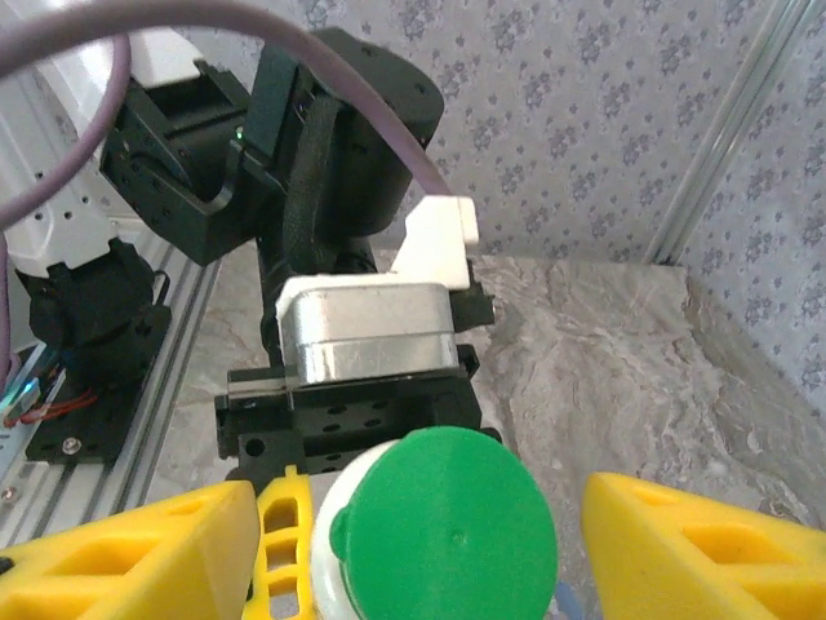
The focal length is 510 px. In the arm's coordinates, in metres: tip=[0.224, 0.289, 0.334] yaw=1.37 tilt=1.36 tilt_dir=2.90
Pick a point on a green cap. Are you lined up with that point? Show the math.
Green cap: at (445, 530)
Spot straight below the gripper: (420, 501)
Error right in the picture: about 0.005 m
Error up in the picture: about -0.004 m
Picture right, in the arm's axes = (cos(yaw), sin(yaw)) = (cos(1.37), sin(1.37)) = (0.199, 0.980)
Picture up, in the arm's axes = (-sin(yaw), cos(yaw)) = (-0.980, 0.199)
Move = error right * picture right + error up * picture up = 0.005 * (0.199, 0.980) + (-0.004) * (-0.980, 0.199) = (0.005, 0.004) m
Goal = tip + move = (0.224, 0.289) + (0.005, 0.004) = (0.229, 0.293) m
Length of the move = sqrt(0.005^2 + 0.004^2) = 0.006 m
Lined up (within 0.02 m)? 0.006 < 0.02, so yes
